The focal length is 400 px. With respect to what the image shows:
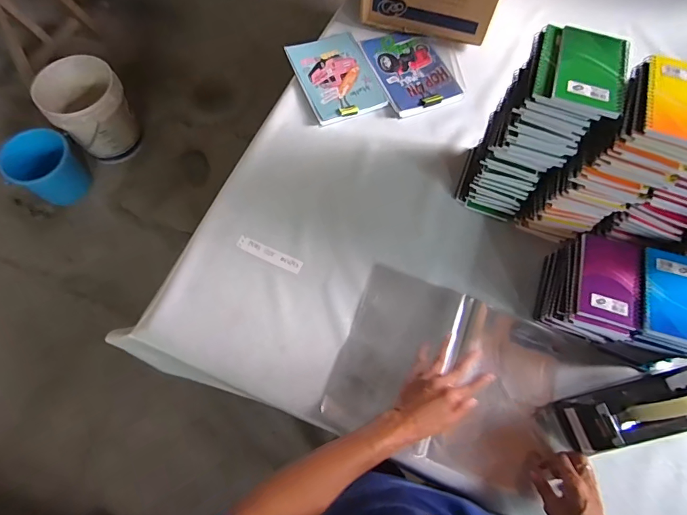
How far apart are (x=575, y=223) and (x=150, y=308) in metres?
0.732

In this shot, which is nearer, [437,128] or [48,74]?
[437,128]

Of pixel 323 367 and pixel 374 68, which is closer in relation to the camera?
pixel 323 367

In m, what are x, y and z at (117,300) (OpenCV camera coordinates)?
(-0.866, 0.165, 1.524)

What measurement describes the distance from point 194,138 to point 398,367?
1597mm

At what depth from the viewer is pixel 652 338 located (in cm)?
57.7

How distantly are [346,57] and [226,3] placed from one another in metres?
1.778

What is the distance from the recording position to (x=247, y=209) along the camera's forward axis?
0.735 m

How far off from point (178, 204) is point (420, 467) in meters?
1.460

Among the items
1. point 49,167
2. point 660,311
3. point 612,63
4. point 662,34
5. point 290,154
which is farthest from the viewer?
point 49,167

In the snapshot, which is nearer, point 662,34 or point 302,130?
point 302,130

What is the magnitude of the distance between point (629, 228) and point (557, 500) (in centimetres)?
42.7

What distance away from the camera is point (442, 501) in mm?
447

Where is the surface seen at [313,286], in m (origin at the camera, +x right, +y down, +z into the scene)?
(-0.052, 0.049, 0.686)

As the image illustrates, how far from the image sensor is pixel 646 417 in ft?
1.733

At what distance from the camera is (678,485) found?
0.593 metres

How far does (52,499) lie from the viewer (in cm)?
133.1

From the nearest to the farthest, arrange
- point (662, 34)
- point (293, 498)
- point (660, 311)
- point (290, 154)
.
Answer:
point (293, 498) → point (660, 311) → point (290, 154) → point (662, 34)

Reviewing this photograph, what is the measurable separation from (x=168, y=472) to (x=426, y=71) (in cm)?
143.6

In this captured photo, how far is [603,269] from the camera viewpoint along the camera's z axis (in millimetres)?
599

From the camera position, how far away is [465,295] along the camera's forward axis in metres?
0.685

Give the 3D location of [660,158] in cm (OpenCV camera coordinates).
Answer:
(39.3, -12.2, 50.3)

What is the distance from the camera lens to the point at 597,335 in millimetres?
606
